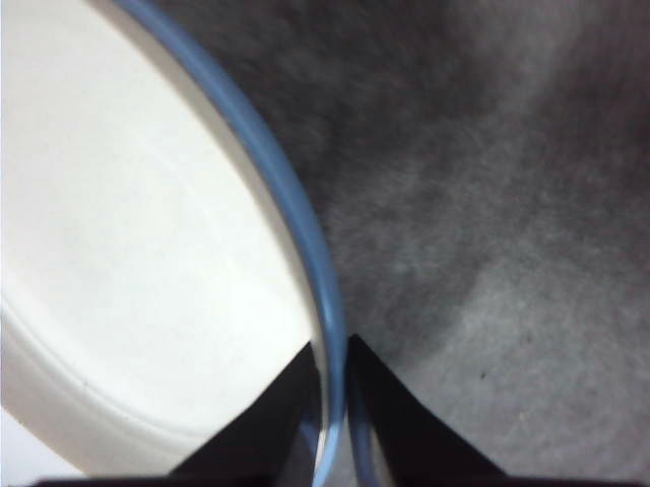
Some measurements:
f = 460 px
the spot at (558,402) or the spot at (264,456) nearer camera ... the spot at (264,456)
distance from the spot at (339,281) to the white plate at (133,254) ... 7.6 centimetres
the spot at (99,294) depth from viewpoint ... 18.5 centimetres
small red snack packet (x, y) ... not visible
